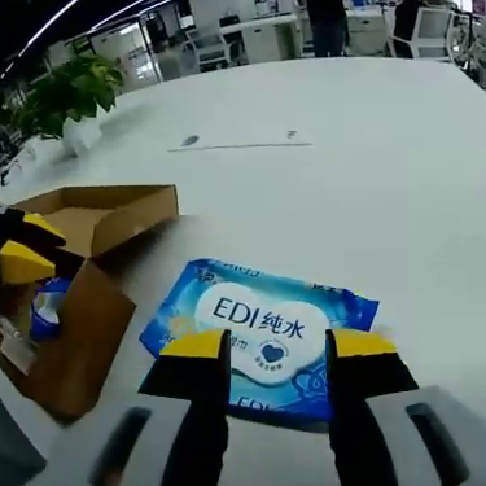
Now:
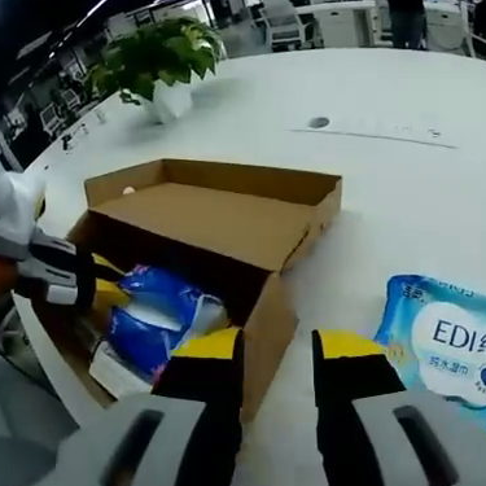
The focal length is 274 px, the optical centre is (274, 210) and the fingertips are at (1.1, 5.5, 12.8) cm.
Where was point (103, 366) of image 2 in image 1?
[9, 345]
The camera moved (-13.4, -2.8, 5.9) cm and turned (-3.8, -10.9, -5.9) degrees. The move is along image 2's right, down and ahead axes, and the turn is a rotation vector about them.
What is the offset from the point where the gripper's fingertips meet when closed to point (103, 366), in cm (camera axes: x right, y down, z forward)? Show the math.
Match in image 1: (9, 345)
Lens distortion: too large to triangulate
Estimated depth ≈ 17.5 cm
Right of the camera ≈ -14.9 cm
Down from the camera ≈ 13.6 cm
From the fingertips = (right, down, depth) − fingertips = (-14.9, 13.6, 17.5) − (1.1, 5.5, 12.8) = (-16.0, 8.1, 4.7) cm
Would closing now pinch that exact spot? no
